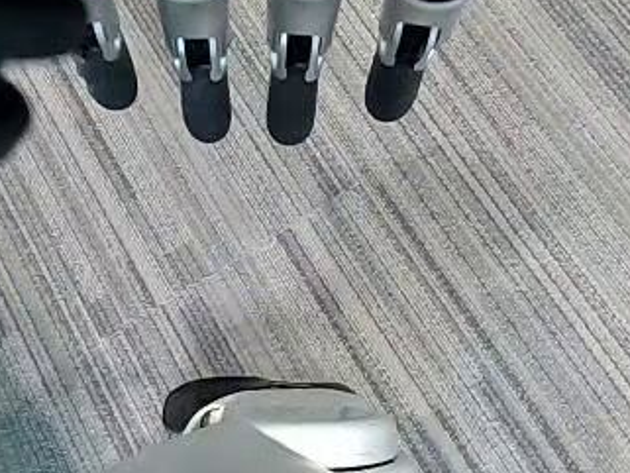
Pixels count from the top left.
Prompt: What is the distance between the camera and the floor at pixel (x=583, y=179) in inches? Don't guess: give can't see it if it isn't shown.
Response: about 20.8 in

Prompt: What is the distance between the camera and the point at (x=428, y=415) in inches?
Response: about 18.6 in

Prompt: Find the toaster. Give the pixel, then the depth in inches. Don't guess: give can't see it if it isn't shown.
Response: can't see it

